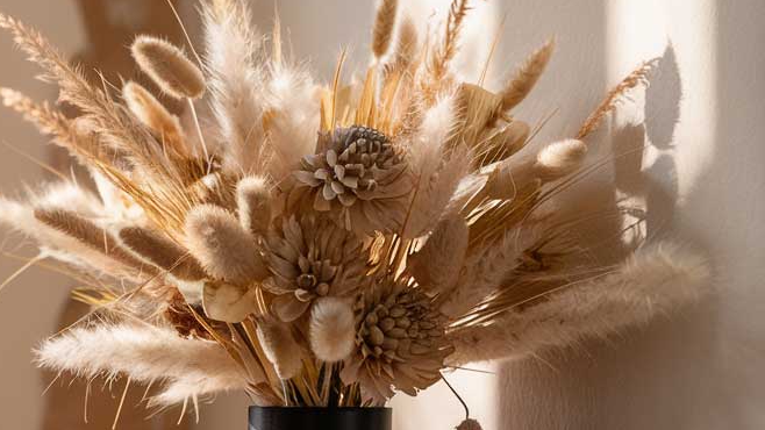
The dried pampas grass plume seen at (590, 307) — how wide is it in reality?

3.4 cm

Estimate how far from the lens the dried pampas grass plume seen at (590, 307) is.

108.6 cm

